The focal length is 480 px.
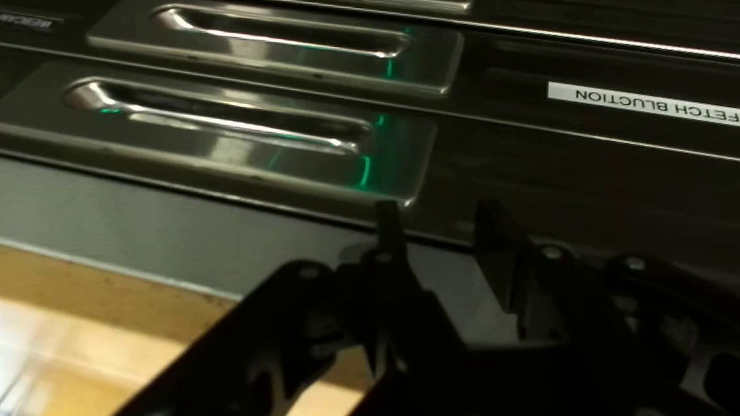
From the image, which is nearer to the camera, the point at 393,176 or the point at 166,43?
the point at 393,176

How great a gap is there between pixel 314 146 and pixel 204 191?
0.048 metres

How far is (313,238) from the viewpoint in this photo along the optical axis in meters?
0.177

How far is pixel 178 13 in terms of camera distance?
265 mm

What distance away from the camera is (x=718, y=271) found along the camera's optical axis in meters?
0.161

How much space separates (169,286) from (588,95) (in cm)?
19.5

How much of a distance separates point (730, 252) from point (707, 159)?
0.045 meters

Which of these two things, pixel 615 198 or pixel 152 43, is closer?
pixel 615 198

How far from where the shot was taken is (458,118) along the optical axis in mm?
210

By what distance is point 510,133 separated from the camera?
0.203 metres

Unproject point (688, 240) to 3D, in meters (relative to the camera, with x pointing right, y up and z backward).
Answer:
(0.115, -0.012, -0.169)

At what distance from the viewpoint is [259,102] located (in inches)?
8.67

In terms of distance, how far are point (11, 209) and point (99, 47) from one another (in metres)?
0.102

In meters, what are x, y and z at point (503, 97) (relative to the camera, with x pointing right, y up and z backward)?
(0.061, 0.051, -0.217)

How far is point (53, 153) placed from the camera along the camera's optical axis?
8.06 inches

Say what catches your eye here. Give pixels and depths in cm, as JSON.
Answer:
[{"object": "white label", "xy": [651, 105], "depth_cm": 21.2}, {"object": "drawer", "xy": [463, 175], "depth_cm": 18.9}]

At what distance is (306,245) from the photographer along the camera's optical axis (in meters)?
0.176

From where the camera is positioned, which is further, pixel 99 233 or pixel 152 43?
pixel 152 43
